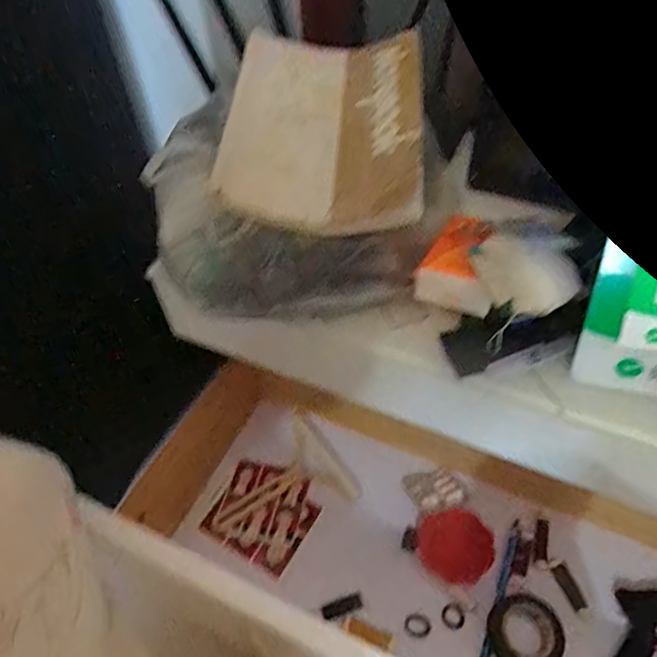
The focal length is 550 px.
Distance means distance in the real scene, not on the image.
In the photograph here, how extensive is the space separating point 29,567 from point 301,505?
309 millimetres

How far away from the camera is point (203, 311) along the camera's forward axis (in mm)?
402

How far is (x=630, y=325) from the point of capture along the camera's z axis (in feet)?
1.13

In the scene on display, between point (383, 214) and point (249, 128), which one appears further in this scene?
point (249, 128)

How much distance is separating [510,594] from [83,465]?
1.515 ft

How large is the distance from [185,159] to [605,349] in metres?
0.31

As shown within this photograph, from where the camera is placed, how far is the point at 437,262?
385 mm

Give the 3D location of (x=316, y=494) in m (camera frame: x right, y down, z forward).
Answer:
(-0.013, 0.179, 0.594)

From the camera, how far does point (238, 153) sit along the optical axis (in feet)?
1.21

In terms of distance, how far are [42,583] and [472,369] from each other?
0.29m

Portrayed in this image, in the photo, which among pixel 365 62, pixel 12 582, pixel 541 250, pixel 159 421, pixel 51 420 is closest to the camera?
pixel 12 582

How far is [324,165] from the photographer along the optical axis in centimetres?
38.1

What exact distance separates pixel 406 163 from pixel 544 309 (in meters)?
0.13

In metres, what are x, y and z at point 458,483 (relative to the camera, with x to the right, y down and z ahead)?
(0.136, 0.162, 0.577)

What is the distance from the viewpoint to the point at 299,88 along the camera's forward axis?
41.8 centimetres

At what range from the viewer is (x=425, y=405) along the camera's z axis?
1.426 feet

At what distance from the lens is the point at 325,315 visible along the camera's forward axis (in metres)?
0.41

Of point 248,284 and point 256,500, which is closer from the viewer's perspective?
point 248,284

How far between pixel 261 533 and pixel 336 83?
43.1 cm

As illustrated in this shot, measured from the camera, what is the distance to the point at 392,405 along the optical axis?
0.44m

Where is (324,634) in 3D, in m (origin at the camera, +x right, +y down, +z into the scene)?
(-0.003, 0.204, 0.367)

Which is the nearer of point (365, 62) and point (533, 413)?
point (533, 413)

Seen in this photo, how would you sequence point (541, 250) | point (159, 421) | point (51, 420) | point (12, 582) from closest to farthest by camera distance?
point (12, 582)
point (541, 250)
point (51, 420)
point (159, 421)
